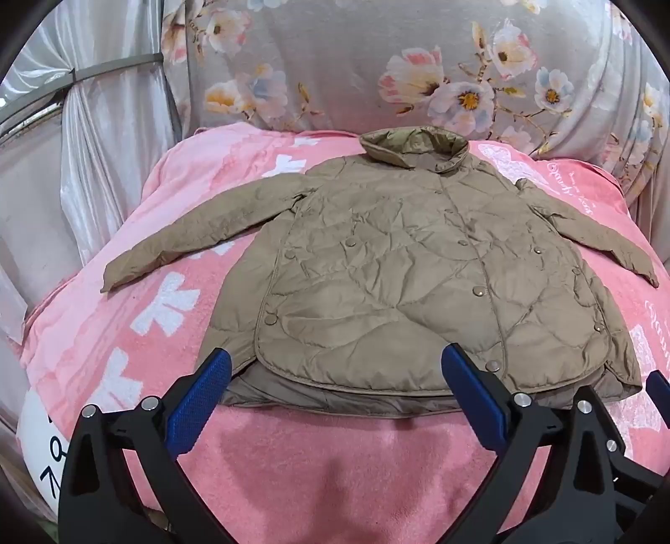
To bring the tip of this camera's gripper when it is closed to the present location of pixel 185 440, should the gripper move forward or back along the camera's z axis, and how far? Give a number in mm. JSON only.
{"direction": "back", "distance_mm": 71}

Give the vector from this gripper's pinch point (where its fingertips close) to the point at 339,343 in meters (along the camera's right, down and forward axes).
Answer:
(0.004, 0.026, 0.081)

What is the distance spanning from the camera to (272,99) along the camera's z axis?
2.119 feet

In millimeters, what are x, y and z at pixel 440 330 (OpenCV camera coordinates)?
(91, 51, 206)

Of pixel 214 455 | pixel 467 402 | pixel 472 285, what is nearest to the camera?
pixel 467 402

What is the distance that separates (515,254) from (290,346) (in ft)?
0.958

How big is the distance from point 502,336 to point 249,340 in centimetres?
23.7

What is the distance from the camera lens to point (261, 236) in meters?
0.337

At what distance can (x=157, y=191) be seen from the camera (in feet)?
1.786

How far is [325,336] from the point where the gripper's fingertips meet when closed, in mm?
93

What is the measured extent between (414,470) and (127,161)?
854mm

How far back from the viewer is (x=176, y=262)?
0.361 meters

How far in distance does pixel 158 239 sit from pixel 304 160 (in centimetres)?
40.6

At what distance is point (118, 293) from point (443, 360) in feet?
1.516

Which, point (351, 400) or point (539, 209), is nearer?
point (351, 400)

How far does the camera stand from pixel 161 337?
0.258 m

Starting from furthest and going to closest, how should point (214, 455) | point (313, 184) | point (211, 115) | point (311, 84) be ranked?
1. point (211, 115)
2. point (311, 84)
3. point (313, 184)
4. point (214, 455)

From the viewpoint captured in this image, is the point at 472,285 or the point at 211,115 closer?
the point at 472,285

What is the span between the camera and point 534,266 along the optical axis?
256 millimetres

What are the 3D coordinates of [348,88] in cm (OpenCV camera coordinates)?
(3.7, -50.4, 57.8)

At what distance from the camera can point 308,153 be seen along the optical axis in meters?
0.634

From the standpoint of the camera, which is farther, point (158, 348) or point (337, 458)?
point (158, 348)

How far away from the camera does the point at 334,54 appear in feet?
1.629

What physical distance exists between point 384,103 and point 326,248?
54.1 centimetres

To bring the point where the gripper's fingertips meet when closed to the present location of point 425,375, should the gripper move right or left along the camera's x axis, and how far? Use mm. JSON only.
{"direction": "right", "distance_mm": 67}

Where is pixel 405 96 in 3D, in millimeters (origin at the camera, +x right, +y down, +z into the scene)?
(194, -476, 563)

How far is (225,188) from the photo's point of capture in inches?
22.11
